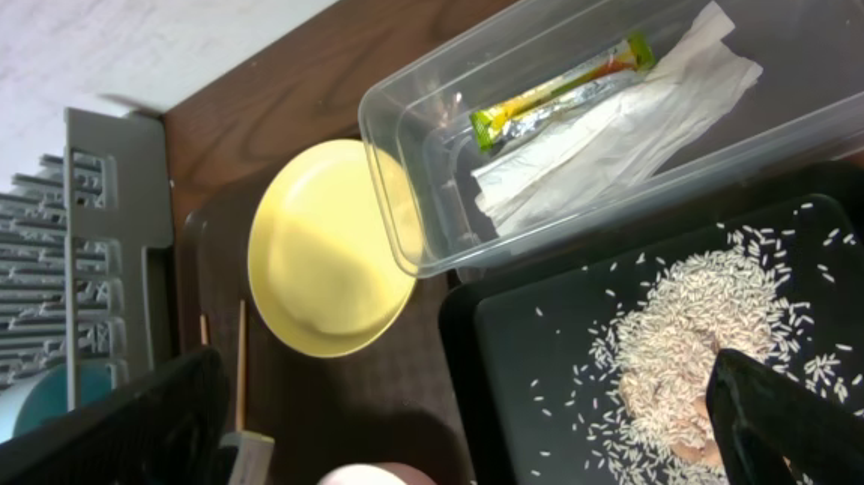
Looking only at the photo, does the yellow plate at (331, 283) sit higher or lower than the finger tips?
higher
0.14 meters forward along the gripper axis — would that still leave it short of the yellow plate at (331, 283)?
yes
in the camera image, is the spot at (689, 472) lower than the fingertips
yes
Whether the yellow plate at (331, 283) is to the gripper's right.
no
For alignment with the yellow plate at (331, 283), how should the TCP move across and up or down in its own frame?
left: 0.117 meters, down: 0.164 meters
